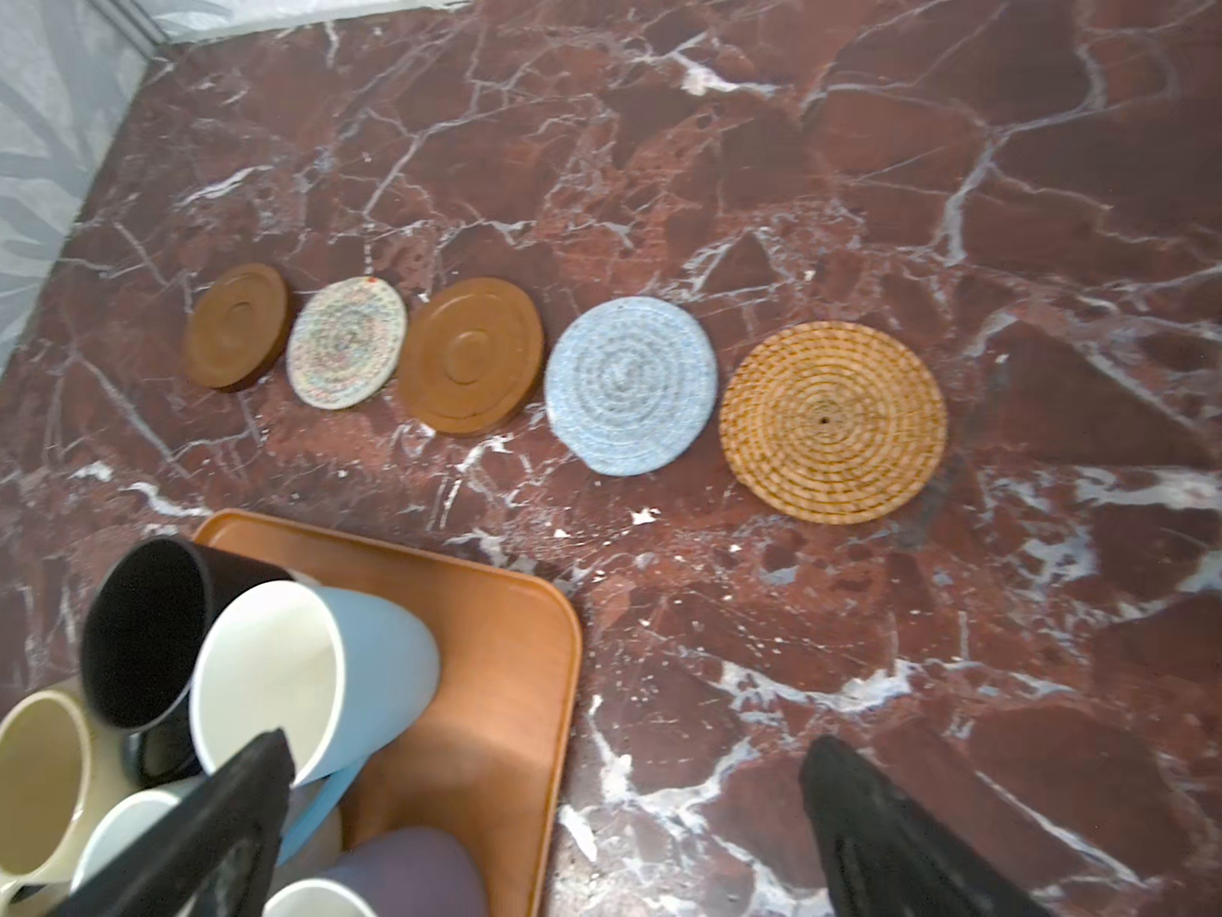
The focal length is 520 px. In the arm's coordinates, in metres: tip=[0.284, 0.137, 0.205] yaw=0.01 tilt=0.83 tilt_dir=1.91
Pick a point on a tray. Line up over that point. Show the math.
Tray: at (469, 775)
Spot straight below the gripper: (657, 676)
Offset right in the image ≈ -0.107 m
Offset up in the image ≈ -0.050 m
Image right, in the arm's axes = (cos(yaw), sin(yaw)) = (cos(0.01), sin(0.01)) = (1.000, 0.010)
Image up, in the arm's axes = (-sin(yaw), cos(yaw)) = (-0.010, 1.000)
Move = offset right · image right + offset up · image up = -0.107 · (1.000, 0.010) + (-0.050) · (-0.010, 1.000) = (-0.106, -0.051) m
Goal = tip + move = (0.284, 0.137) + (-0.106, -0.051) = (0.178, 0.086) m
Distance to move = √((-0.106)² + (-0.051)²) = 0.118 m
Lined up to begin with (within 0.02 m)? 0.118 ≥ 0.02, so no
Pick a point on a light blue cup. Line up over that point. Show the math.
Light blue cup: at (316, 660)
Spot straight below the gripper: (657, 676)
Offset right in the image ≈ -0.185 m
Offset up in the image ≈ 0.008 m
Image right, in the arm's axes = (cos(yaw), sin(yaw)) = (cos(0.01), sin(0.01)) = (1.000, 0.010)
Image up, in the arm's axes = (-sin(yaw), cos(yaw)) = (-0.010, 1.000)
Move = offset right · image right + offset up · image up = -0.185 · (1.000, 0.010) + 0.008 · (-0.010, 1.000) = (-0.185, 0.006) m
Goal = tip + move = (0.284, 0.137) + (-0.185, 0.006) = (0.099, 0.143) m
Distance to move = √((-0.185)² + 0.006²) = 0.185 m
Lined up to begin with (within 0.02 m)? 0.185 ≥ 0.02, so no
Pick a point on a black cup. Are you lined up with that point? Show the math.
Black cup: at (173, 584)
Spot straight below the gripper: (657, 676)
Offset right in the image ≈ -0.257 m
Offset up in the image ≈ 0.047 m
Image right, in the arm's axes = (cos(yaw), sin(yaw)) = (cos(0.01), sin(0.01)) = (1.000, 0.010)
Image up, in the arm's axes = (-sin(yaw), cos(yaw)) = (-0.010, 1.000)
Move = offset right · image right + offset up · image up = -0.257 · (1.000, 0.010) + 0.047 · (-0.010, 1.000) = (-0.257, 0.044) m
Goal = tip + move = (0.284, 0.137) + (-0.257, 0.044) = (0.027, 0.181) m
Distance to move = √((-0.257)² + 0.044²) = 0.261 m
Lined up (within 0.02 m)? 0.261 ≥ 0.02, so no
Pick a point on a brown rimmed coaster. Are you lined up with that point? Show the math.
Brown rimmed coaster: at (474, 338)
Spot straight below the gripper: (657, 676)
Offset right in the image ≈ -0.110 m
Offset up in the image ≈ 0.205 m
Image right, in the arm's axes = (cos(yaw), sin(yaw)) = (cos(0.01), sin(0.01)) = (1.000, 0.010)
Image up, in the arm's axes = (-sin(yaw), cos(yaw)) = (-0.010, 1.000)
Move = offset right · image right + offset up · image up = -0.110 · (1.000, 0.010) + 0.205 · (-0.010, 1.000) = (-0.112, 0.204) m
Goal = tip + move = (0.284, 0.137) + (-0.112, 0.204) = (0.172, 0.341) m
Distance to move = √((-0.112)² + 0.204²) = 0.233 m
Lined up (within 0.02 m)? 0.233 ≥ 0.02, so no
